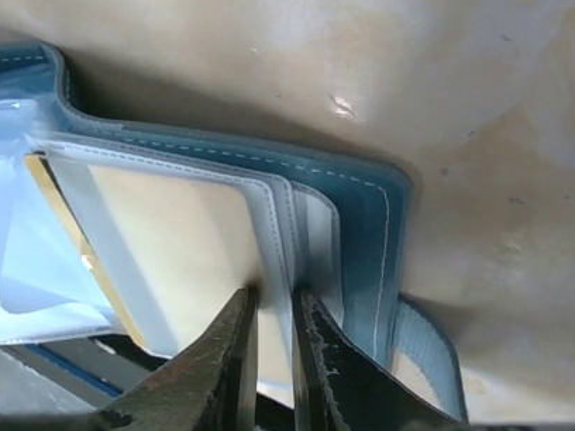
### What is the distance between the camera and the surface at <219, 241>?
14.2 centimeters from the camera.

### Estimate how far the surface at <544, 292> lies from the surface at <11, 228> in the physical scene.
That's roughly 13.0 centimeters.

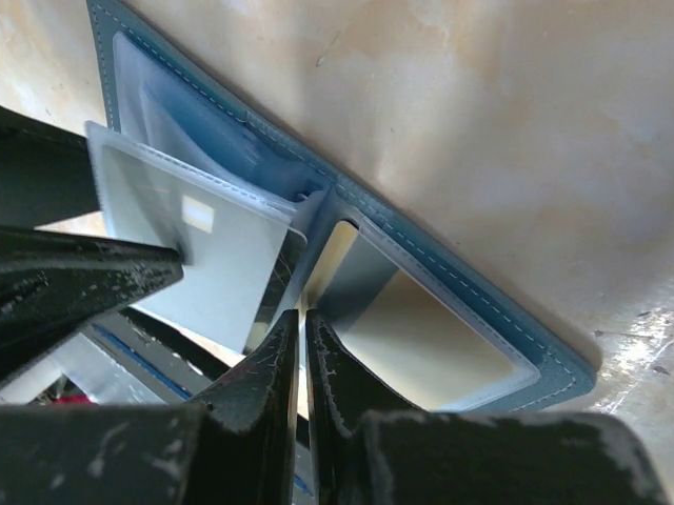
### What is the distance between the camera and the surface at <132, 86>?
12.7 centimeters from the camera.

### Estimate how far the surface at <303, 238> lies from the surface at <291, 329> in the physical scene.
That's roughly 2.6 centimeters.

